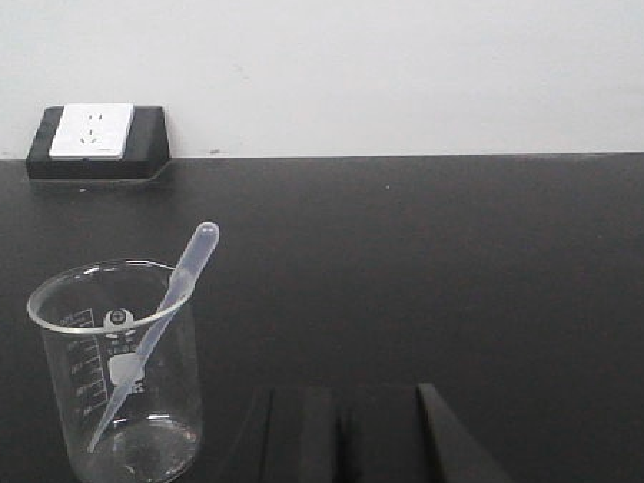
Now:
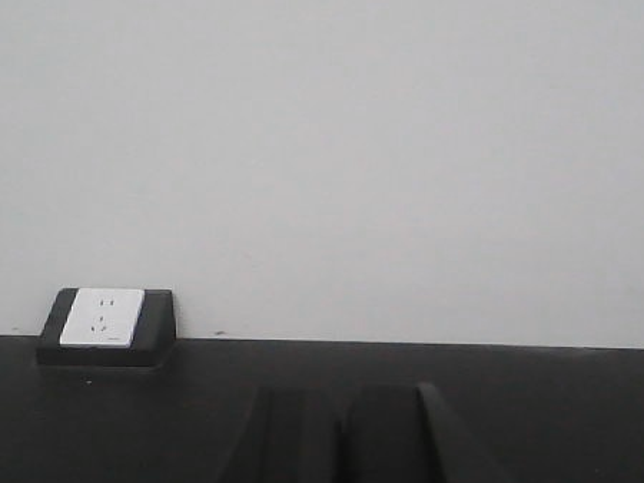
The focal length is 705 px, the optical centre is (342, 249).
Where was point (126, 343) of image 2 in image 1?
[118, 153]
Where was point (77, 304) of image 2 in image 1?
[65, 120]
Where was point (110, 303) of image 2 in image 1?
[99, 117]
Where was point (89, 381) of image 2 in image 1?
[82, 190]
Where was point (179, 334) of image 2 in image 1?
[173, 153]
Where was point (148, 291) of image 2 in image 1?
[137, 106]
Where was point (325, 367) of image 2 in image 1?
[322, 174]
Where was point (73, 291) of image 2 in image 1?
[60, 108]
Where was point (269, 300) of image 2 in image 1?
[263, 114]
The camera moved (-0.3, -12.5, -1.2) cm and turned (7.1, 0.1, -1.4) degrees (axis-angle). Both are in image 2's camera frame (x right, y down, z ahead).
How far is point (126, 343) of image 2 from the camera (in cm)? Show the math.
Same point in image 1: (118, 153)
Lens distortion: small
Corrected for the turn = (118, 153) rotated by (-7.1, -0.1, 1.4) degrees = (120, 236)
Parallax in y = 236 − 343 = -107 px
Pixels from centre = 236 − 249 = -13 px
Depth = (focal length × move down − pixels from centre × move ahead) / parallax = (705 × (-12.5) − (-13) × (-1.2)) / (-107) = (-8812.5 − 15.6) / (-107) = -8828.1 / (-107) = 82.5 cm
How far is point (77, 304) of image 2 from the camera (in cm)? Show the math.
Same point in image 1: (65, 120)
Lens distortion: small
Corrected for the turn = (65, 120) rotated by (-7.1, -0.1, 1.4) degrees = (70, 202)
Parallax in y = 202 − 304 = -102 px
Pixels from centre = 202 − 249 = -47 px
Depth = (focal length × move down − pixels from centre × move ahead) / parallax = (705 × (-12.5) − (-47) × (-1.2)) / (-102) = (-8812.5 − 56.4) / (-102) = -8868.9 / (-102) = 87.0 cm
